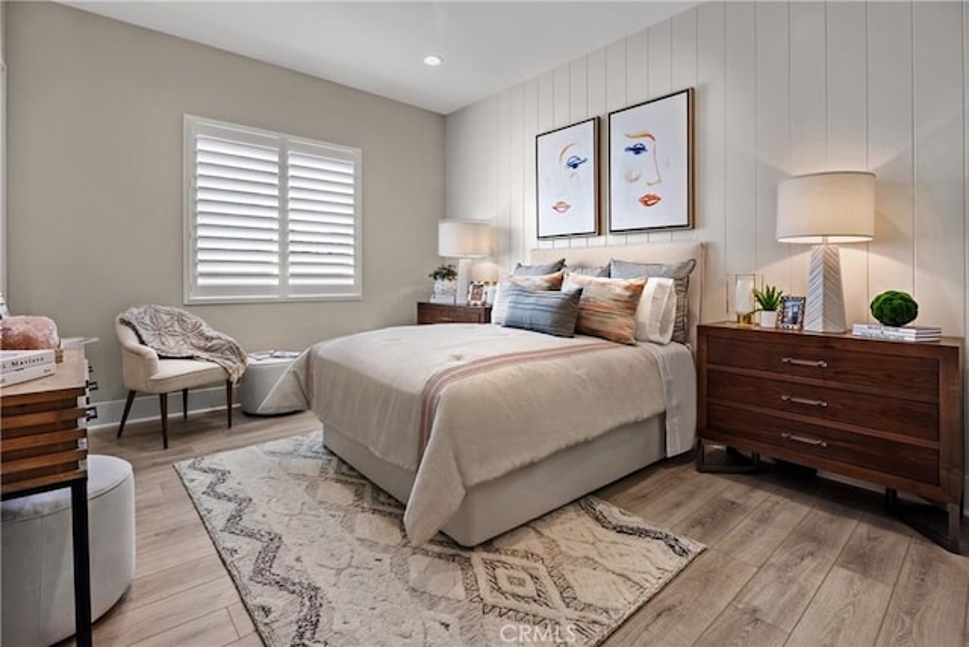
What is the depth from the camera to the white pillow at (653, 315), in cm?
283.6
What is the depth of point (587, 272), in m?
3.42
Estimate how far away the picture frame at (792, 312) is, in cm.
251.5
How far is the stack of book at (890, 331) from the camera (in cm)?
202.1
